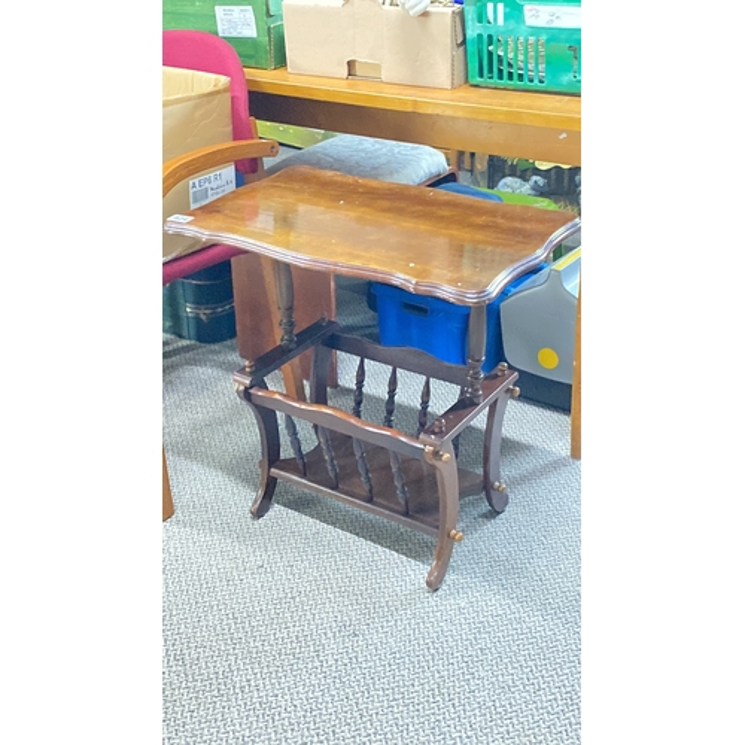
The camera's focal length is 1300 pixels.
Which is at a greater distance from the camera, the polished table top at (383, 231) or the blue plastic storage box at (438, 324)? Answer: the blue plastic storage box
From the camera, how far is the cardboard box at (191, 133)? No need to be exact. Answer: approximately 2.1 meters
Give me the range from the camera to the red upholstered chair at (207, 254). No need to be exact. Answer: approximately 2.2 meters
